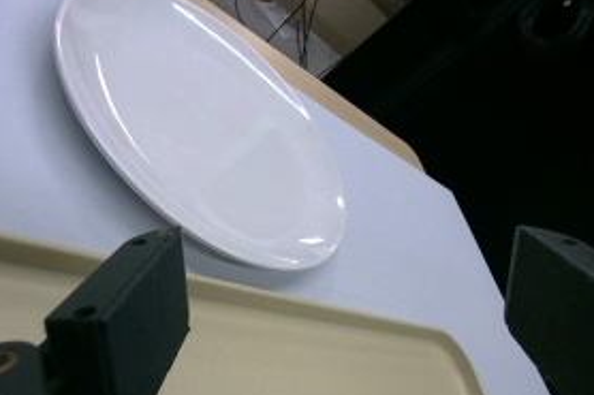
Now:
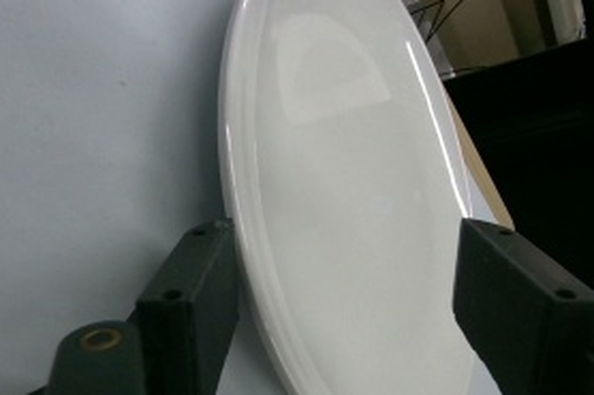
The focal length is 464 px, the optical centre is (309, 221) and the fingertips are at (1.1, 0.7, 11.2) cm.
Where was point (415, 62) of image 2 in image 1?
[218, 36]
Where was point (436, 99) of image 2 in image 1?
[254, 58]
